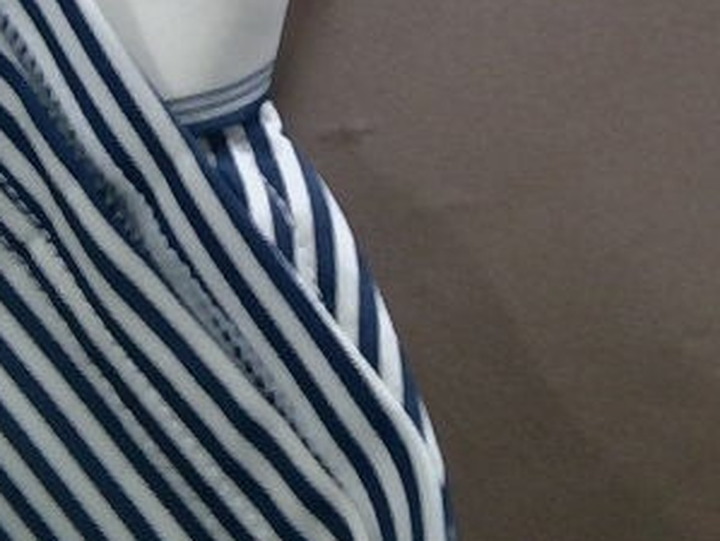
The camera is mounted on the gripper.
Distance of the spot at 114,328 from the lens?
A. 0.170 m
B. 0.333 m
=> A
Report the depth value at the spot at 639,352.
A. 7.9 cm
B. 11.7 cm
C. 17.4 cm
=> C
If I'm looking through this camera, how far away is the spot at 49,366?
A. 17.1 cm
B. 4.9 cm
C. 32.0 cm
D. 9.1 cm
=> A
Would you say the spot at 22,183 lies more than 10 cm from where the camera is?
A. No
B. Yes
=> B
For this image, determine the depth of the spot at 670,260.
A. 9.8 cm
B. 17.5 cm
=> B
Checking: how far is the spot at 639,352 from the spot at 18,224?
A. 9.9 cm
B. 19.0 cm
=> A
